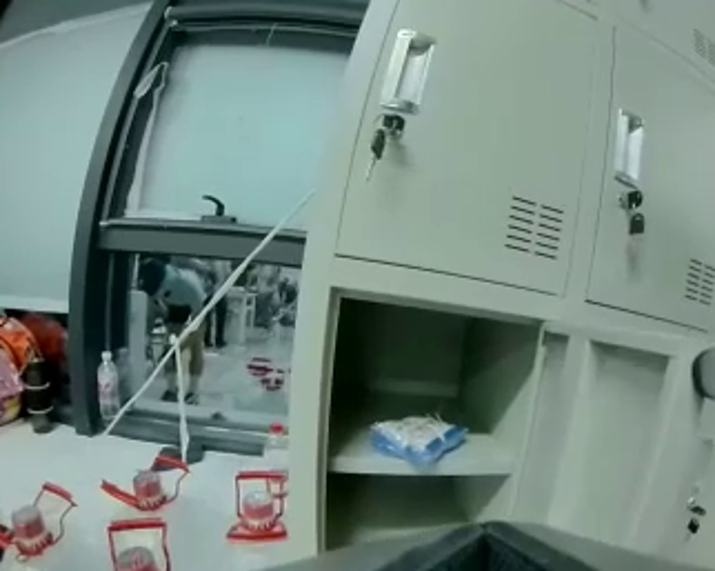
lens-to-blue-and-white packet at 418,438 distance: 39 centimeters.
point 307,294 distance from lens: 35 centimeters.
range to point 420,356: 75 centimeters.
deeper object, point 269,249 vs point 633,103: Point 269,249.
